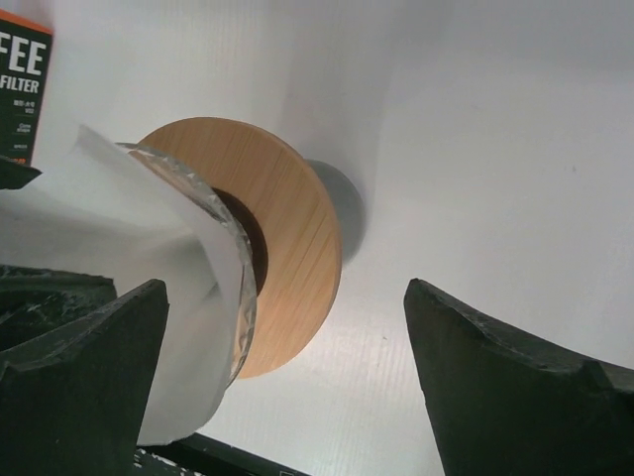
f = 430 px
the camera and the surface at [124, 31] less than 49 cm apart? yes
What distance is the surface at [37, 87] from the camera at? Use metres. 0.364 m
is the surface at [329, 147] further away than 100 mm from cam yes
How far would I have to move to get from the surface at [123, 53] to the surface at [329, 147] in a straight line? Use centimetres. 19.5 cm
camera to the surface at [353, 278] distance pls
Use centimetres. 32.0 cm
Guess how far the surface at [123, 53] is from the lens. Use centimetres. 34.4 cm
